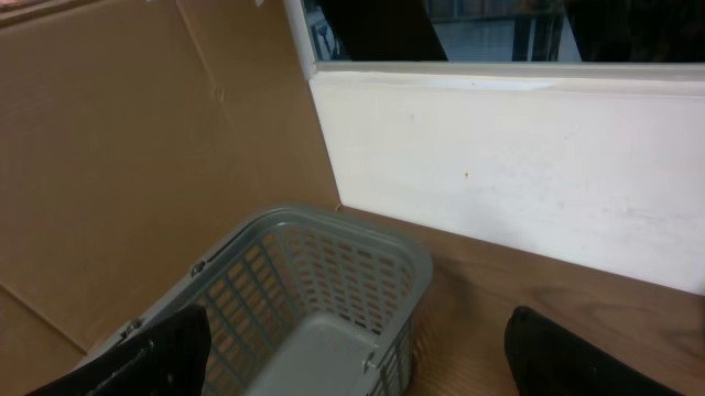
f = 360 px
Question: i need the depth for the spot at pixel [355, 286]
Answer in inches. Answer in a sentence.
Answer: From where the picture was taken, the spot at pixel [355, 286] is about 22.6 inches away.

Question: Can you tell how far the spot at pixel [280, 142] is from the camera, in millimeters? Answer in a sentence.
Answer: The spot at pixel [280, 142] sits 753 millimeters from the camera.

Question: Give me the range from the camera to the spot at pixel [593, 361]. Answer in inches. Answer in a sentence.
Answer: The spot at pixel [593, 361] appears at a camera distance of 2.5 inches.

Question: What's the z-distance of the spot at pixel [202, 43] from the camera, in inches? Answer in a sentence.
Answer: In camera coordinates, the spot at pixel [202, 43] has a depth of 22.2 inches.

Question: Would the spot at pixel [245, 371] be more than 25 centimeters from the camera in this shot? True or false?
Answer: true

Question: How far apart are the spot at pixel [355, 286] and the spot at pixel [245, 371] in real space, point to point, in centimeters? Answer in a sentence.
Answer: A straight line from the spot at pixel [355, 286] to the spot at pixel [245, 371] would be 22.8 centimeters long.

